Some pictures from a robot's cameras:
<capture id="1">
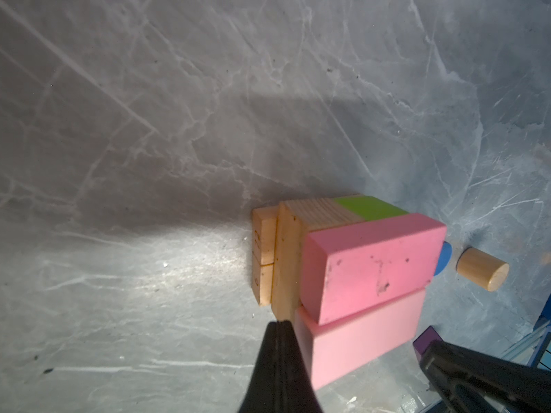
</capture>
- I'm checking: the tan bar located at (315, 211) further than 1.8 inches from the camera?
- Yes.
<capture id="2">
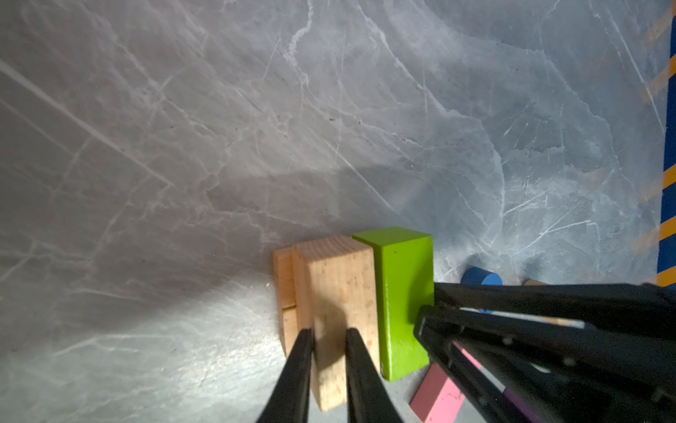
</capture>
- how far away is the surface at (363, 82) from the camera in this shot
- Approximately 5.6 inches.
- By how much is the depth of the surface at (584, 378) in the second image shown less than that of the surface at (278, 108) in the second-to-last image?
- 1.7 inches.
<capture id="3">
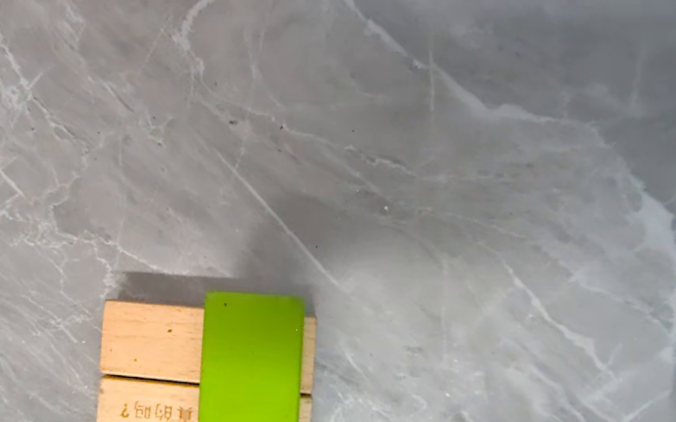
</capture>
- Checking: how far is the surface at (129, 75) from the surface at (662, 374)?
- Approximately 8.4 inches.
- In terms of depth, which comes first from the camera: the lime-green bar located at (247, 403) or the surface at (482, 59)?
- The lime-green bar located at (247, 403).
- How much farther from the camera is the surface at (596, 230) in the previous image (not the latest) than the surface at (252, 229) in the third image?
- 2.4 inches.
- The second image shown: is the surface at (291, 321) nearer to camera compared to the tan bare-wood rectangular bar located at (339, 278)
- No.
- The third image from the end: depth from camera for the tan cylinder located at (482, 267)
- Approximately 8.6 inches.
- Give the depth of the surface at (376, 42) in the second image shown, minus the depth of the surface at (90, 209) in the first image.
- 1.9 inches.
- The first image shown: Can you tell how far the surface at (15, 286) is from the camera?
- Approximately 3.7 inches.
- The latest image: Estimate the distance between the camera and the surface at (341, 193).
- Approximately 8.5 inches.
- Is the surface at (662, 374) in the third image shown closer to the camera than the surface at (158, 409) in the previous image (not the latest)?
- No.
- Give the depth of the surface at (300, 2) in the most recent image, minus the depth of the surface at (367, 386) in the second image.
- 6.3 inches.
